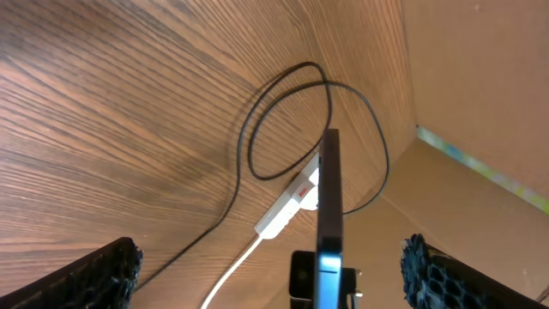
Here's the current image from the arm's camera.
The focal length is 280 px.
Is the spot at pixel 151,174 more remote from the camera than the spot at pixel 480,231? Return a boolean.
False

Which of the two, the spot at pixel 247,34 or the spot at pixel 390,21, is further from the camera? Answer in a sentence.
Depth comparison of the spot at pixel 247,34 and the spot at pixel 390,21: the farther is the spot at pixel 390,21.

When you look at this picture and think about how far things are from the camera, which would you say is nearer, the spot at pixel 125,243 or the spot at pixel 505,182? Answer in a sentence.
In the depth comparison of the spot at pixel 125,243 and the spot at pixel 505,182, the closer one is the spot at pixel 125,243.

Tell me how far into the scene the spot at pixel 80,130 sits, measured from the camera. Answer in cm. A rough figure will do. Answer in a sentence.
The distance from the camera to the spot at pixel 80,130 is 26 cm.

